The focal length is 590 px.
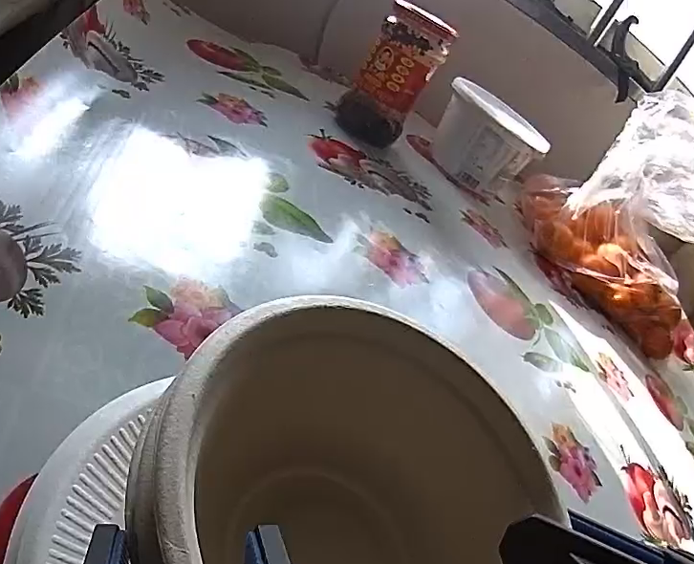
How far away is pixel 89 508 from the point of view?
0.452 ft

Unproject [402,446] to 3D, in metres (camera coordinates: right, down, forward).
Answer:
(0.020, 0.053, 0.189)

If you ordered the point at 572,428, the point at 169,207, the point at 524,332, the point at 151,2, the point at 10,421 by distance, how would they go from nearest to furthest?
the point at 10,421
the point at 169,207
the point at 572,428
the point at 524,332
the point at 151,2

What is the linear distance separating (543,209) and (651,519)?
33.6 cm

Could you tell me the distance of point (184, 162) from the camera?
34.9cm

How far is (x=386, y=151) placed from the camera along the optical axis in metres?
0.559

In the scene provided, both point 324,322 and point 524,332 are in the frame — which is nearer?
point 324,322

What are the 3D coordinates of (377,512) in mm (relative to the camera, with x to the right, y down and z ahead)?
(13, 76, 187)

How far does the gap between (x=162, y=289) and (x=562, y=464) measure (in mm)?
256

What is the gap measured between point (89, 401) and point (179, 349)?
0.050 m

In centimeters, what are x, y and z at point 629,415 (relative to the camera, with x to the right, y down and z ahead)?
(24.5, 9.6, 44.9)

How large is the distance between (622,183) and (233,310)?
1.527 feet

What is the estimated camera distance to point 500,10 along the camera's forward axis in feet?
2.343

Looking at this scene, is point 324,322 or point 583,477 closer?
point 324,322

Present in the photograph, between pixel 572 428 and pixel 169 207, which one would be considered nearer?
pixel 169 207

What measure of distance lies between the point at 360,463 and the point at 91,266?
148 mm

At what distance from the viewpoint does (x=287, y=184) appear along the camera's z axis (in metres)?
0.393

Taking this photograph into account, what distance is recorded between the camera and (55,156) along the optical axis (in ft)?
0.957

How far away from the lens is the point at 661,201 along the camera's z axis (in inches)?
21.68

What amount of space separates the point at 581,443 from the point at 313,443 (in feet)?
0.853

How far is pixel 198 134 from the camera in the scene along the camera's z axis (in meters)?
0.387

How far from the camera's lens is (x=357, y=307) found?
17.7 centimetres

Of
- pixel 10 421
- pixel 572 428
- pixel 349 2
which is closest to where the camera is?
pixel 10 421
